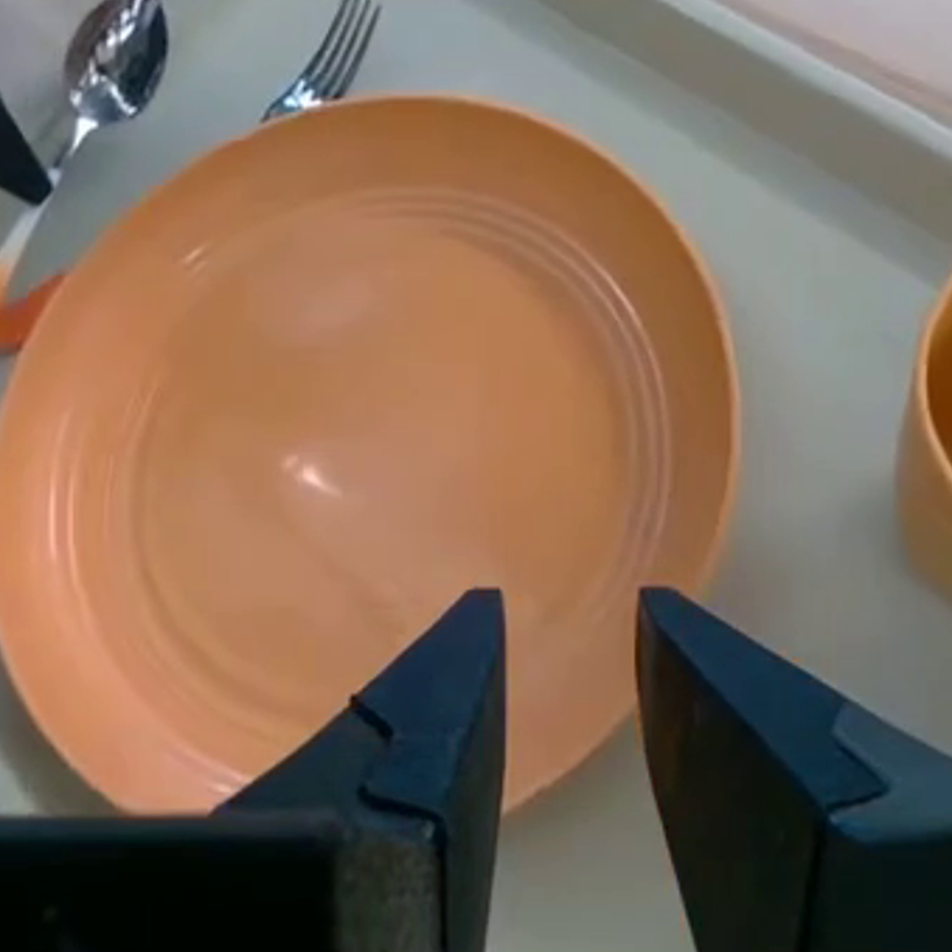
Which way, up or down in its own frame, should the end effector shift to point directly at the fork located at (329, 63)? up
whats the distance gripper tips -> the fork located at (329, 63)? 334 millimeters
